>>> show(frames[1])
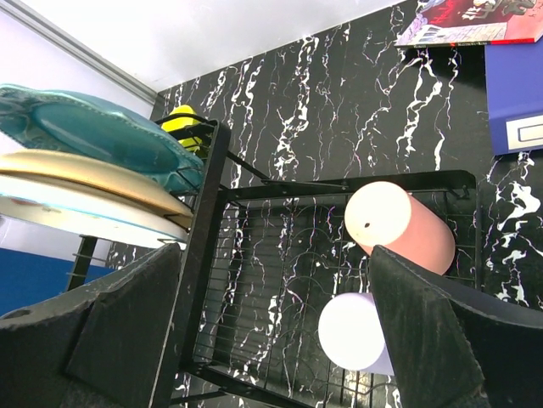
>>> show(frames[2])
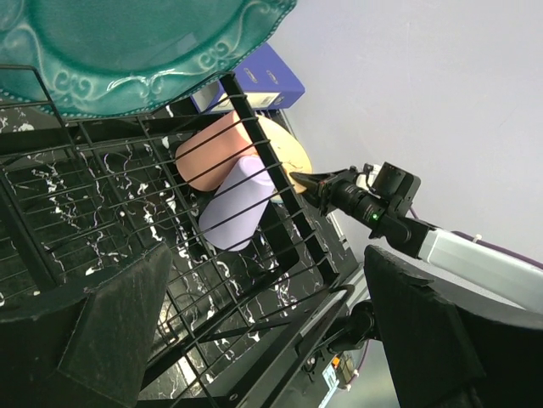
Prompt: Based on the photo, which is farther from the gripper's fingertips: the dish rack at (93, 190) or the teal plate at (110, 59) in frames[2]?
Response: the dish rack

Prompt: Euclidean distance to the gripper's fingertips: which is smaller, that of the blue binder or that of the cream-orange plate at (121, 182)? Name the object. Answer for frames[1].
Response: the cream-orange plate

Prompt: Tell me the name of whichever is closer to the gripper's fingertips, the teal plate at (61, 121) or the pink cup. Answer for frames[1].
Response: the pink cup

